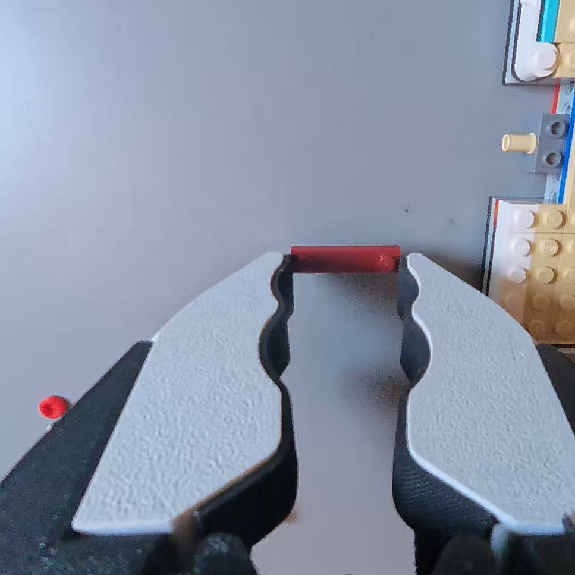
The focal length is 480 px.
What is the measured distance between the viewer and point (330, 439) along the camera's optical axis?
174 millimetres

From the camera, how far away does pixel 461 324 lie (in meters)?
0.095

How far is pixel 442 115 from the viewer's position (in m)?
0.139

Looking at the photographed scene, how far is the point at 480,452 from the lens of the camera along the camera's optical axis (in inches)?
2.71

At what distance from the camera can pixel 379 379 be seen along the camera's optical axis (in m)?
0.166

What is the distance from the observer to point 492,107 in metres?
0.137

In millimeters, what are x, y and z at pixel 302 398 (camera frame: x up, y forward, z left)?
(-40, 171, -7)

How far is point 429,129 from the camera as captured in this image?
0.462 ft

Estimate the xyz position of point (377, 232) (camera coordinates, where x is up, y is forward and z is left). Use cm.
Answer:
(1.8, 15.1, -3.0)

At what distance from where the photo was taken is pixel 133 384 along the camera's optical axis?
8.8 cm

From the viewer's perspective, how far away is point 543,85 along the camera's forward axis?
13.3cm

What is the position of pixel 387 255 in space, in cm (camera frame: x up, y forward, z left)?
(0.9, 13.8, -3.1)
